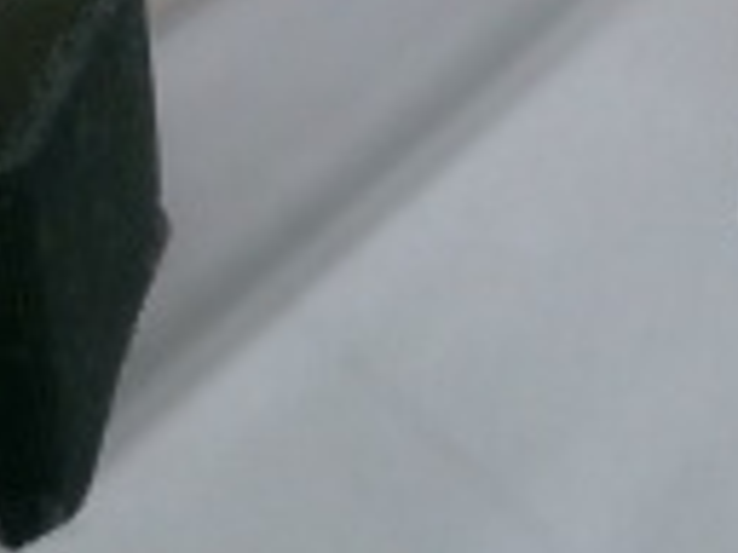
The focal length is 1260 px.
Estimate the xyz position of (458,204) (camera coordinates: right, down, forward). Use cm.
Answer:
(1.7, -1.4, 24.4)

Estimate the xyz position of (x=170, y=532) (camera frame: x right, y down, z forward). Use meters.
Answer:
(-0.033, 0.042, 0.212)

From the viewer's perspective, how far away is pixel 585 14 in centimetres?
26.9

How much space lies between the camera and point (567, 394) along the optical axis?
22.2 cm

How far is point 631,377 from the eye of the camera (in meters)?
0.223

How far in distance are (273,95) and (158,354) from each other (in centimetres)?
6.3

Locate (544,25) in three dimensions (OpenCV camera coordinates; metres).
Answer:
(0.038, -0.055, 0.267)

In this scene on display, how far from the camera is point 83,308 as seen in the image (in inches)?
3.59

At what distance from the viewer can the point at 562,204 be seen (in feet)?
0.798

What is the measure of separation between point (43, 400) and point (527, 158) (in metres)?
0.174

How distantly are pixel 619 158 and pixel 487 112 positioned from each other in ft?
0.094

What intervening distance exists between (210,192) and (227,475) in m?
0.059

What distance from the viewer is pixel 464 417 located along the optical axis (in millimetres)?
221

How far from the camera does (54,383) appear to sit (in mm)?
86

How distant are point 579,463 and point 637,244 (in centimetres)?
4.6

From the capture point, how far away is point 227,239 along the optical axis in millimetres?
242

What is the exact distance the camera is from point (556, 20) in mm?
268
